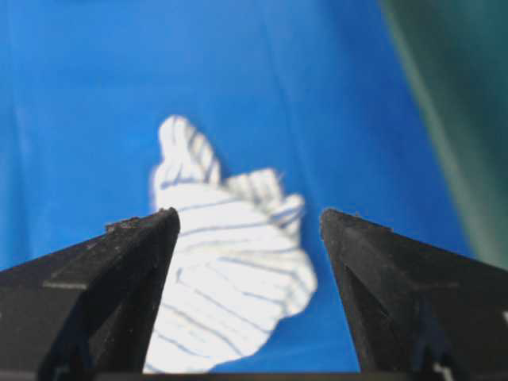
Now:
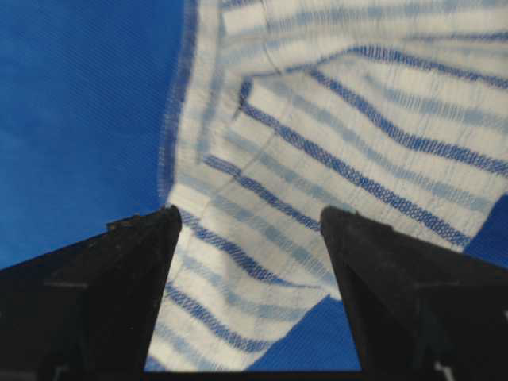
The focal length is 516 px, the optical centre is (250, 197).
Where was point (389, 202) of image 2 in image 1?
[240, 317]
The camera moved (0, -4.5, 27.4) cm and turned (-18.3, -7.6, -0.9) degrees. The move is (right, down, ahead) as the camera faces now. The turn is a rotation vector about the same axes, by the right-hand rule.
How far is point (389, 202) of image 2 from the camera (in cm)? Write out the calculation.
Same point in image 1: (240, 317)
Lens distortion: small
Without the rotation = (240, 317) rotated by (18.3, 7.6, 0.9) degrees = (308, 150)
Parallax in x = 308 - 389 = -81 px
Pixels from centre = 308 - 250 = 58 px
Depth = (focal length × move right - pixels from centre × move ahead) / parallax = (516 × 0 - 58 × 27.4) / (-81) = (0 - 1589.2) / (-81) = -1589.2 / (-81) = 19.6 cm
